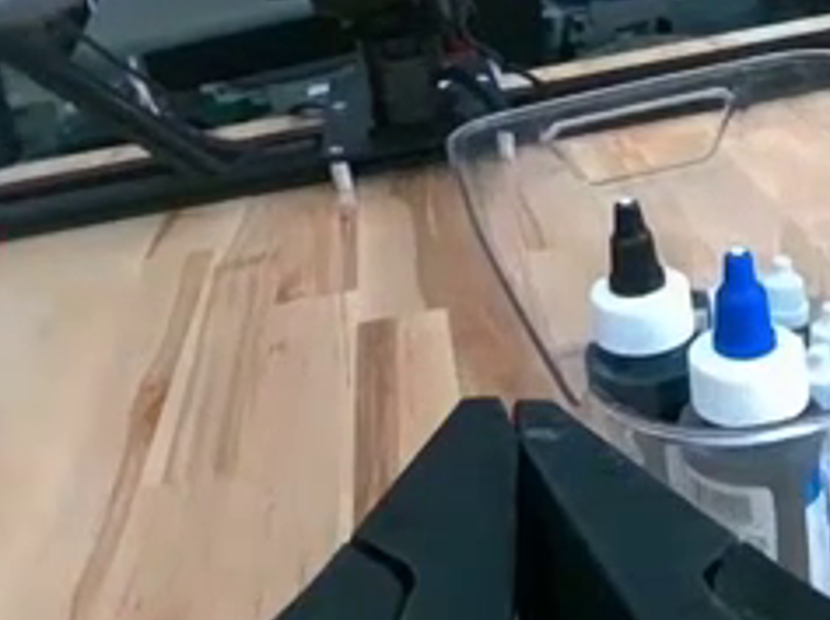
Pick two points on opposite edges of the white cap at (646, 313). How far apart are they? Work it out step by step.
Real size: about 2.6 cm
Edge pixels: (593, 322), (690, 306)
Size in the image = sqrt((690 - 593)^2 + (322 - 306)^2) = 98 px
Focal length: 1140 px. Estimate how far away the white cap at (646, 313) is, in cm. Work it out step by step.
Distance = focal length * real size / size in the image = 1140 * 2.6 / 98 = 30.2 cm
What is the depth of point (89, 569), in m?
0.406
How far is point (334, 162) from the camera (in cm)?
74.8
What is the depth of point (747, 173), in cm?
63.6
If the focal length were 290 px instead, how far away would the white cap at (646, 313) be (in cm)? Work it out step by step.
Distance = focal length * real size / size in the image = 290 * 2.6 / 98 = 7.7 cm
